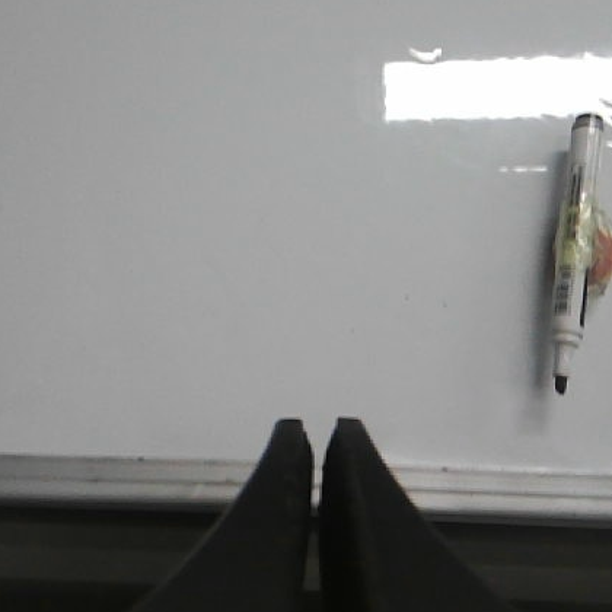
Does the TCP fall short of the marker after 35 centimetres along its heading? Return a boolean. -> False
left or right of the gripper, the marker? -> In the photo, the marker is found to the right of the gripper.
